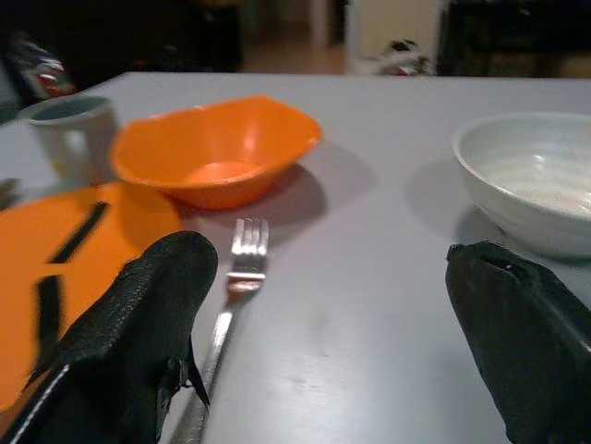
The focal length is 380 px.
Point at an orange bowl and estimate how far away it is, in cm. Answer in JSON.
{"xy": [216, 156], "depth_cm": 40.4}
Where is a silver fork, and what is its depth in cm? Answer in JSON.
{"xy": [247, 275], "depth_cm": 27.7}
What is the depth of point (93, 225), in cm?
33.7
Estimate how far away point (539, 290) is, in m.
0.070
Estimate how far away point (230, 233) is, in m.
0.320
